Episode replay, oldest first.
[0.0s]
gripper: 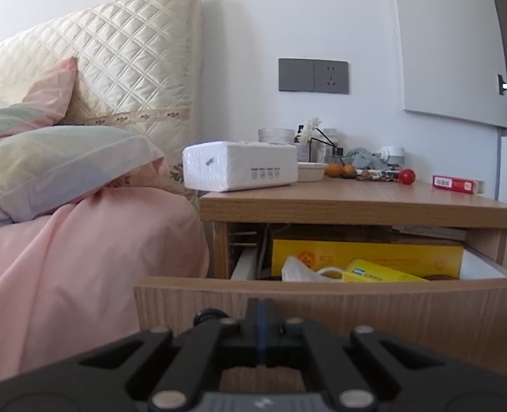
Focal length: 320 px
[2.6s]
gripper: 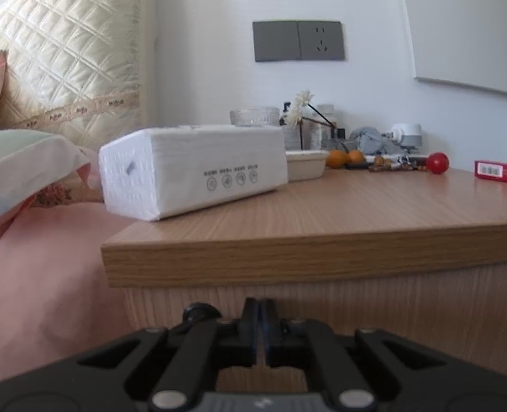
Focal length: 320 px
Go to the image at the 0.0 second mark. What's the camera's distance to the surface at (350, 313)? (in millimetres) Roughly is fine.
154
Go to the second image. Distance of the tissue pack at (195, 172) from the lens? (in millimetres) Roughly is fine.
209
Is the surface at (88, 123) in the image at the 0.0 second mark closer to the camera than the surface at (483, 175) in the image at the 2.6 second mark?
no
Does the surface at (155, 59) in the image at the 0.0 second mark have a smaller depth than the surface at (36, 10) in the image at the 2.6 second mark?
no
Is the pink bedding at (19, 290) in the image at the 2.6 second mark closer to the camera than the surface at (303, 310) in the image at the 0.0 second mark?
no
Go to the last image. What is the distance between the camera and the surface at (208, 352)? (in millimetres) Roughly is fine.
80
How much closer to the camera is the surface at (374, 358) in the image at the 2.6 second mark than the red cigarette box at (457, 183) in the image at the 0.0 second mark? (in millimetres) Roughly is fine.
375
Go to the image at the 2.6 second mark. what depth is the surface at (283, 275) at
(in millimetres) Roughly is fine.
154
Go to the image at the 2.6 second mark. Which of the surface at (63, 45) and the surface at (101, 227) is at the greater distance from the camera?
surface at (63, 45)
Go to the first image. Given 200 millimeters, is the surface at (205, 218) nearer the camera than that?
no
